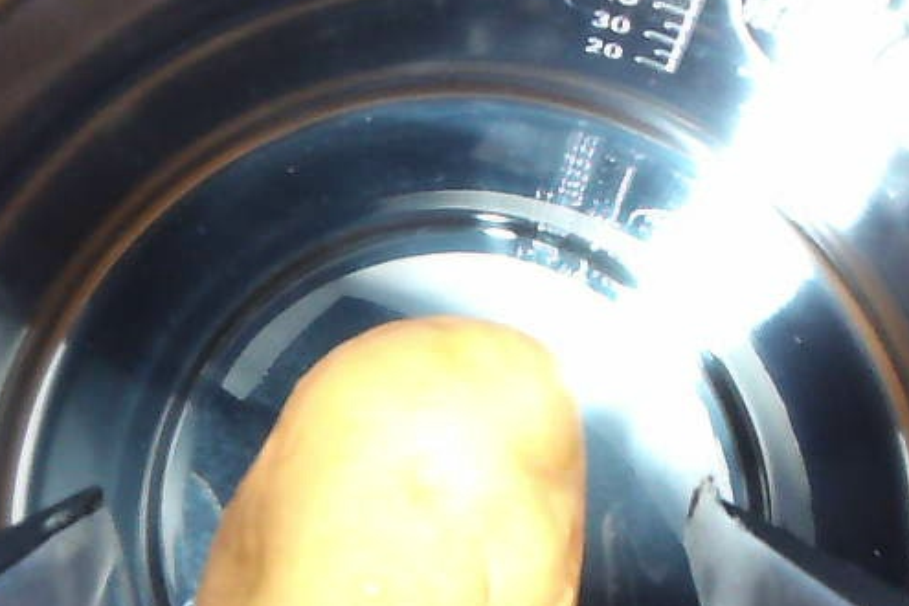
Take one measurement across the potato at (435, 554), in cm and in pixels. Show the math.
True size ≈ 5.7 cm
Edge pixels: (210, 554), (583, 554)
Apparent size = 583 - 210 = 373 px
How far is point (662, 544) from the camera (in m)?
0.188
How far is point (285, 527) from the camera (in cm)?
11.5
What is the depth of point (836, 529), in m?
0.169
